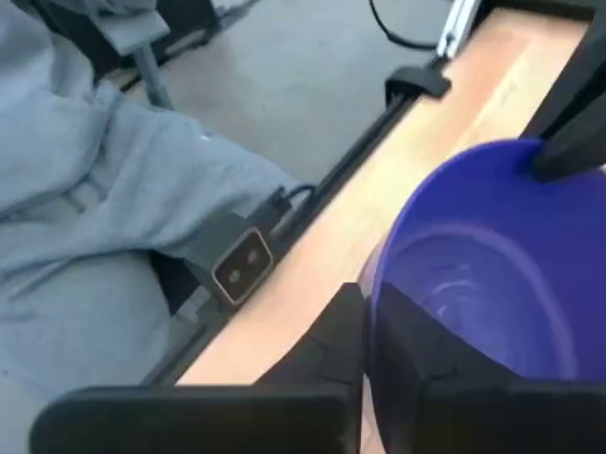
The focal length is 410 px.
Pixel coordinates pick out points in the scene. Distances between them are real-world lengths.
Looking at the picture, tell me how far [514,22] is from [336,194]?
0.980 ft

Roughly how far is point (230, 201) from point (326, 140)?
3.280ft

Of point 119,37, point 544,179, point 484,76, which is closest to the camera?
point 544,179

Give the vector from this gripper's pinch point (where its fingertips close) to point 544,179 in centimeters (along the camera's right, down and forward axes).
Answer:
(6.1, -3.5, 2.0)

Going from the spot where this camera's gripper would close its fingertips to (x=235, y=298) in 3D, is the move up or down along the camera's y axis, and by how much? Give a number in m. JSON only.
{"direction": "down", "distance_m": 0.028}

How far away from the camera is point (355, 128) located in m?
1.58

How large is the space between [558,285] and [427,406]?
116 mm

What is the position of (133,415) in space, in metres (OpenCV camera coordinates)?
(-0.015, 0.016, 0.036)

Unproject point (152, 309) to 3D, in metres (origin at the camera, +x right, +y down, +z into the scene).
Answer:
(-0.218, 0.120, 0.609)

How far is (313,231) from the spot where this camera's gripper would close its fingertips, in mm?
211

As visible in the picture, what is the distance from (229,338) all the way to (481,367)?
0.24 metres

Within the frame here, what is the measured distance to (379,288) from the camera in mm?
92

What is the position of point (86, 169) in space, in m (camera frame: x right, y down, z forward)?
(-0.323, -0.086, 0.633)

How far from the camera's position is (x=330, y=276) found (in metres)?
0.29

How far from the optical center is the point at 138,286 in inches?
23.91

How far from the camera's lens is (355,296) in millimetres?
93

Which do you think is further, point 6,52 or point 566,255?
point 6,52

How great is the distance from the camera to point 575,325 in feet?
0.47

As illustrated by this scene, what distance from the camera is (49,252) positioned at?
1.877ft

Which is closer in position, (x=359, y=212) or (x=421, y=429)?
(x=421, y=429)

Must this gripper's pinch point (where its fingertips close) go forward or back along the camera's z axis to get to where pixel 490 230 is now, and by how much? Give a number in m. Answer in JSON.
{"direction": "forward", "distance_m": 0.038}

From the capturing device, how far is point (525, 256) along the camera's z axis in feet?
0.49

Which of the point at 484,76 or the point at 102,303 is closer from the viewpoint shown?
the point at 484,76

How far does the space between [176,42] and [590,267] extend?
229.3cm

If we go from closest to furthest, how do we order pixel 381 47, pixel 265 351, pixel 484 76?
pixel 265 351 → pixel 484 76 → pixel 381 47

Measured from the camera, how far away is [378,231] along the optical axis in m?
0.31

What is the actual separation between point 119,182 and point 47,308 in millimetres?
200
